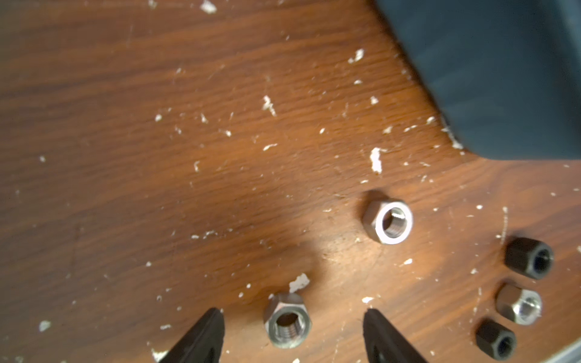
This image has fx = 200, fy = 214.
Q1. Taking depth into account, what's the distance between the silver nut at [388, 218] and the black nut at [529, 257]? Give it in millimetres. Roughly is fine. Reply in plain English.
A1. Roughly 110 mm in a straight line.

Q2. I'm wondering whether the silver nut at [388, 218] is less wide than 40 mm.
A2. yep

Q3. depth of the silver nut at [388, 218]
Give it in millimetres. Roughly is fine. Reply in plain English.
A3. 126 mm from the camera.

